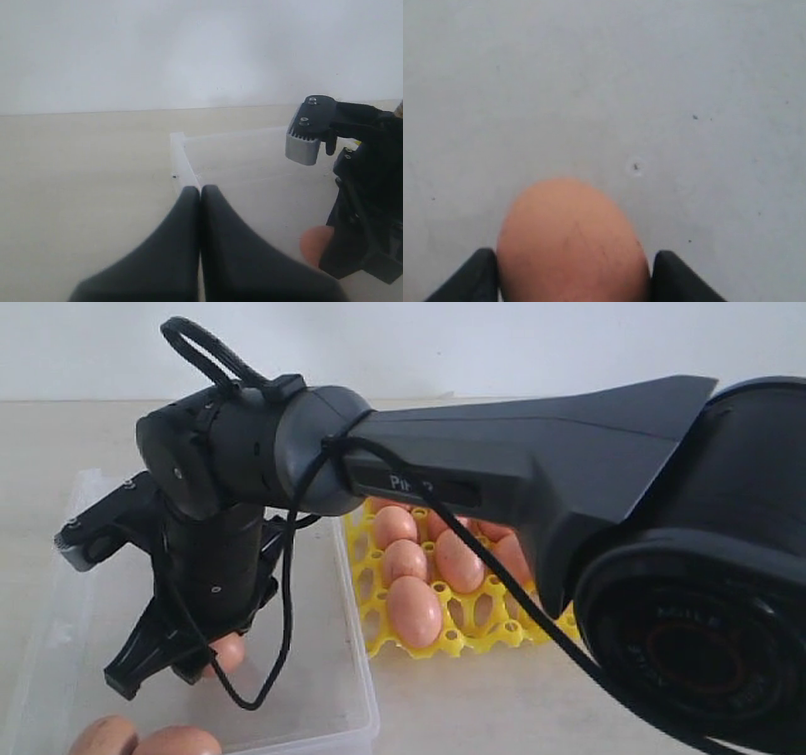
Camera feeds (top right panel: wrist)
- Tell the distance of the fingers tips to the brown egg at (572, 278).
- roughly 1.6 centimeters
